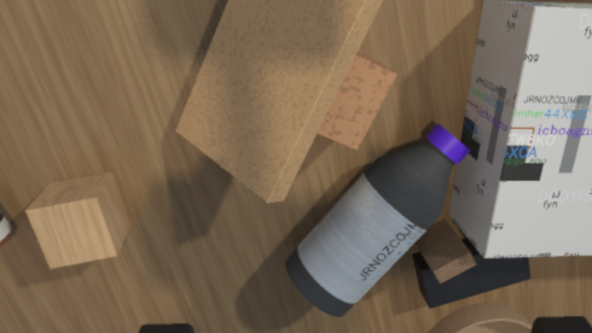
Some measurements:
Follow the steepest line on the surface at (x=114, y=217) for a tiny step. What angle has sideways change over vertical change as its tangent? 0°.
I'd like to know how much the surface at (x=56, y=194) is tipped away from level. 90°.
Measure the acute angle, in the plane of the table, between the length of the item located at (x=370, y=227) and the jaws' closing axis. 49°.
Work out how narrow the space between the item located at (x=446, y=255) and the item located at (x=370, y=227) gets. 2.1 cm.
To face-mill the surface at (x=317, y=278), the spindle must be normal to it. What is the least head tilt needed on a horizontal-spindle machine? 55°.
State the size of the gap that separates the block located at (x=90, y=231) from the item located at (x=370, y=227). 11.9 cm.
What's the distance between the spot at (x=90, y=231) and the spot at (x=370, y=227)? 18.9 cm.
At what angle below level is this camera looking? 67°.
